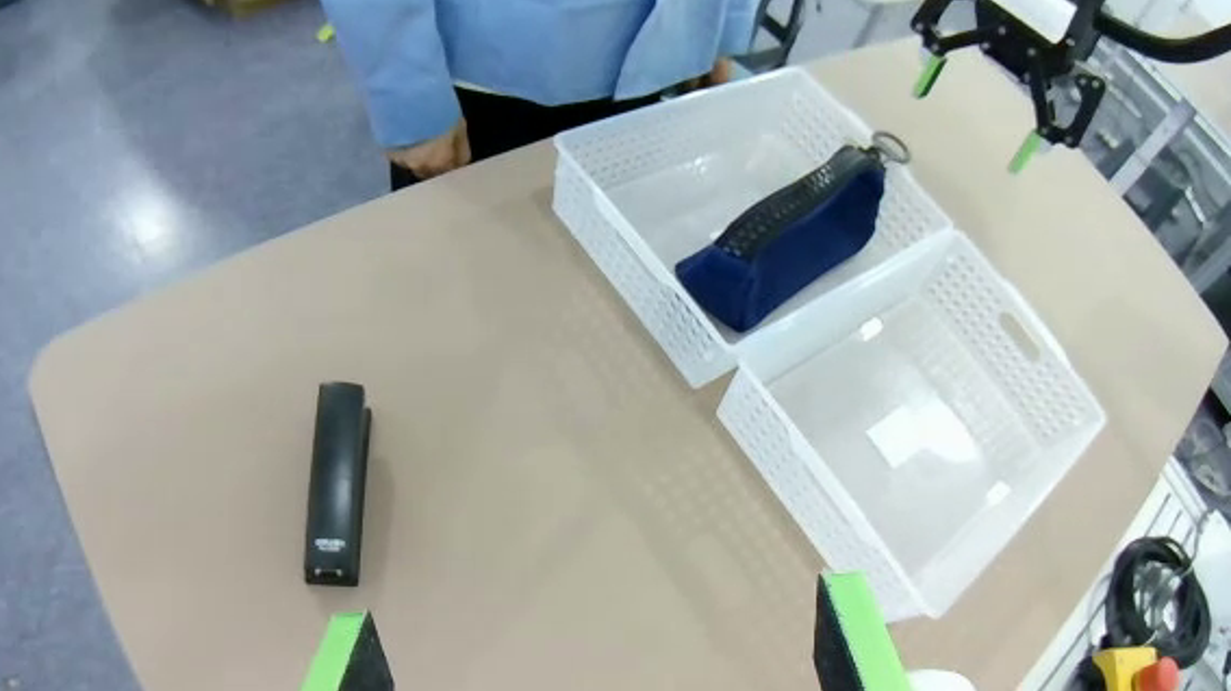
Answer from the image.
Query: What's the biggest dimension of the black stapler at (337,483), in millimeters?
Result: 118 mm
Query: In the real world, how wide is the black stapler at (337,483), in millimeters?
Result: 33 mm
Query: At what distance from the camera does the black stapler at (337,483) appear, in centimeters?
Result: 43.8 cm
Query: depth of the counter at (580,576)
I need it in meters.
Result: 0.487 m
